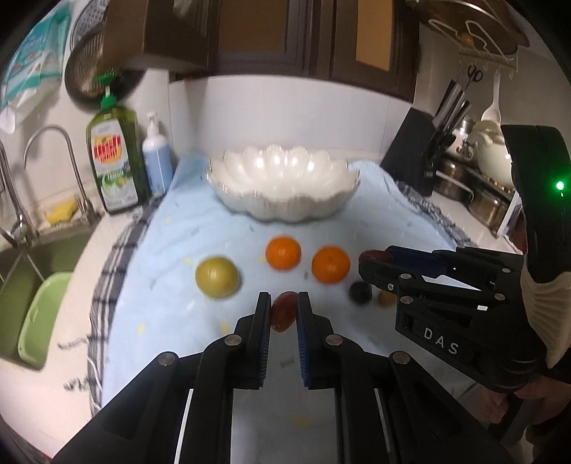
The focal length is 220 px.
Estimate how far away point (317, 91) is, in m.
0.444
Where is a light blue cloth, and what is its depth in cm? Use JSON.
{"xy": [163, 313], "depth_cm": 20.7}
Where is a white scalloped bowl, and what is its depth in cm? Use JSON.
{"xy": [274, 182], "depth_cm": 46.9}
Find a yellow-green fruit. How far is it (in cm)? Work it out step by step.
Position in the image: (217, 276)
Opposite edges: (217, 256), (217, 298)
Apparent size = 298 - 256 = 42 px
Real size ≈ 4.4 cm
Depth = focal length · real size / apparent size = 220 · 4.4 / 42 = 23.0 cm
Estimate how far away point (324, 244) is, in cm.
31.9
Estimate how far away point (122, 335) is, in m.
0.175
